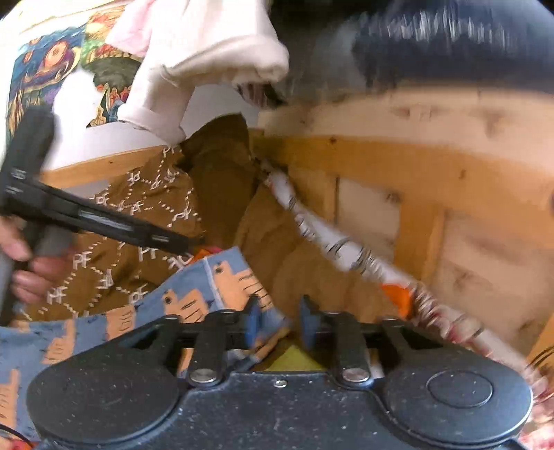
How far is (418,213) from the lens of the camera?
0.788ft

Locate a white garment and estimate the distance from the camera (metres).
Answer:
(207,52), 0.201 metres

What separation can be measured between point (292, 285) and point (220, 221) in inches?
6.78

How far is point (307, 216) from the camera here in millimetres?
360

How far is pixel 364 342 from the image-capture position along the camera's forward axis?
0.071 m

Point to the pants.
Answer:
(194, 301)

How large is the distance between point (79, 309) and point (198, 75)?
0.338 metres

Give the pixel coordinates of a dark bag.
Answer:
(450, 42)

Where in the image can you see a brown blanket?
(145, 221)

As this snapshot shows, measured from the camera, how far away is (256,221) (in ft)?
0.988

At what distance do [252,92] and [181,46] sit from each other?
12.12 inches

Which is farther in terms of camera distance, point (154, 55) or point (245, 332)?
point (154, 55)

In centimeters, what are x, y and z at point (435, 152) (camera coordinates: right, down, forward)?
(14.9, -8.3, 20.5)

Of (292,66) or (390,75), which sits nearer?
(390,75)

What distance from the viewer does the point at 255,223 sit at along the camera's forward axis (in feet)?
0.978

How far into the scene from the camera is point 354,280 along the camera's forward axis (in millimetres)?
158

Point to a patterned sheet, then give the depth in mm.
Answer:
(339,243), 317 mm

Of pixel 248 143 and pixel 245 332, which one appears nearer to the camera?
pixel 245 332

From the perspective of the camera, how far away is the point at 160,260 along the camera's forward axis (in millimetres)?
273

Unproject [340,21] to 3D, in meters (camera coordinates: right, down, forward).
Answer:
(0.068, -0.247, 0.209)

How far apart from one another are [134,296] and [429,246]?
13.32 inches

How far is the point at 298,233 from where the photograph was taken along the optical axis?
0.292 metres
